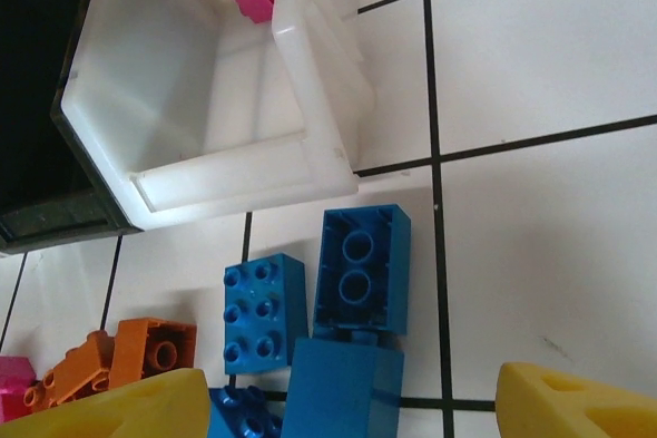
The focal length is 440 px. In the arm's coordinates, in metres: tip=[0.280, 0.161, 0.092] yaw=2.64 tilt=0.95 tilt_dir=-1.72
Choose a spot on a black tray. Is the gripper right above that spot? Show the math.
Black tray: at (29, 123)
Spot straight below the gripper: (448, 399)
Gap right in the picture ≈ -0.244 m
Gap up in the picture ≈ 0.175 m
Picture right, in the arm's axes = (cos(yaw), sin(yaw)) = (cos(2.64), sin(2.64)) = (-0.877, 0.481)
Picture up, in the arm's axes = (-sin(yaw), cos(yaw)) = (-0.481, -0.877)
Move = gap right × picture right + gap up × picture up = -0.244 × (-0.877, 0.481) + 0.175 × (-0.481, -0.877) = (0.130, -0.271) m
New position = tip + move = (0.280, 0.161) + (0.130, -0.271) = (0.410, -0.110) m
Distance to move = √(0.130² + (-0.271)²) = 0.301 m
Lined up (within 0.02 m)? 0.301 ≥ 0.02, so no
